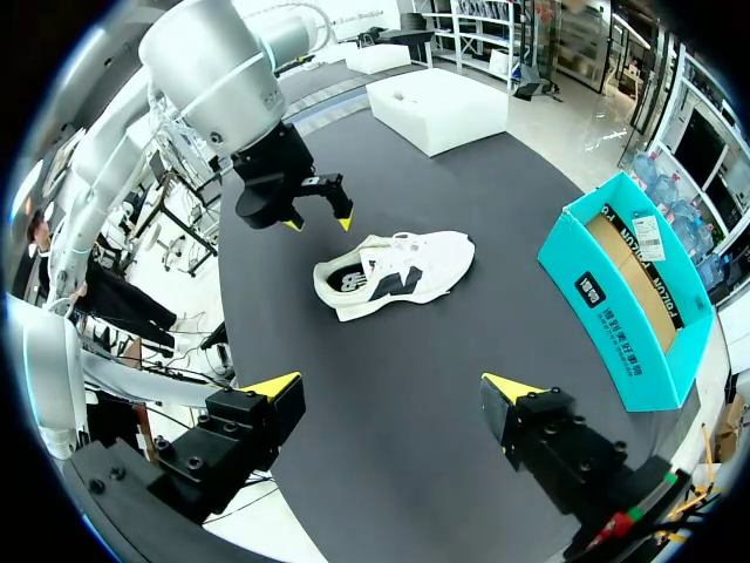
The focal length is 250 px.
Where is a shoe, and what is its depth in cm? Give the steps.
Location: (407, 266)
Edges: (314, 288), (473, 252)
Span in the image = sqrt((473 - 314)**2 + (288 - 252)**2) = 163 px
Real span ~ 28.3 cm
Distance from the camera = focal length * real span / span in the image = 250 * 28.3 / 163 = 43.4 cm
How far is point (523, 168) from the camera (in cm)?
54.5
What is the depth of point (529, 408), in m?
0.066
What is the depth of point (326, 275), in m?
0.408
